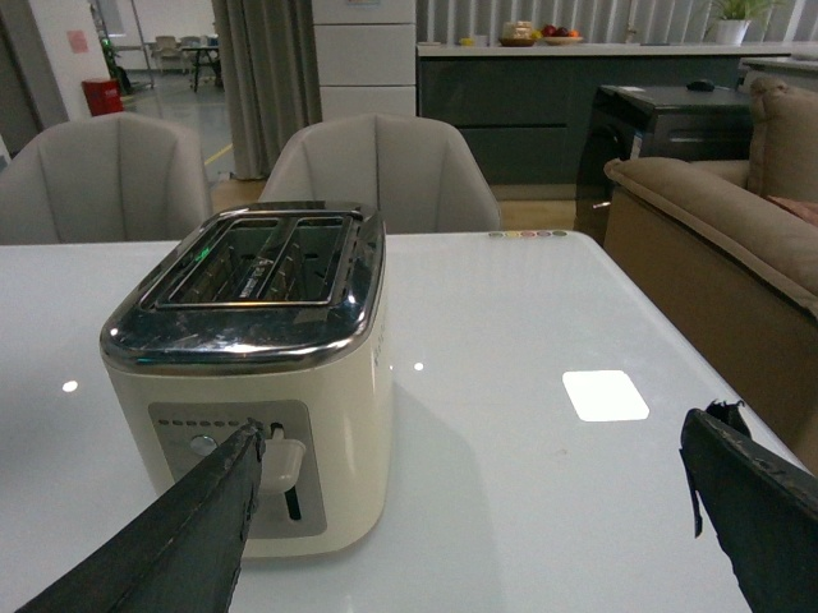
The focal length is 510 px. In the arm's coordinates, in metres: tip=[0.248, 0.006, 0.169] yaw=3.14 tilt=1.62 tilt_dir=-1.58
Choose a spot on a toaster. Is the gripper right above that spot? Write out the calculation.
Toaster: pixel (256, 382)
Going straight down, the gripper lands: below the picture
Gap right in the picture: about -0.086 m
Gap up in the picture: about 0.130 m
Picture right, in the arm's axes = (cos(yaw), sin(yaw)) = (cos(3.14), sin(3.14)) = (-1.000, 0.002)
Picture up, in the arm's axes = (-sin(yaw), cos(yaw)) = (-0.002, -1.000)
Move = gap right * picture right + gap up * picture up = -0.086 * (-1.000, 0.002) + 0.130 * (-0.002, -1.000) = (0.086, -0.130) m
Target = tip + move = (0.248, 0.006) + (0.086, -0.130) = (0.334, -0.124) m
Length of the move = sqrt(0.086^2 + (-0.130)^2) = 0.156 m
Lined up (within 0.02 m)? 0.156 >= 0.02, so no
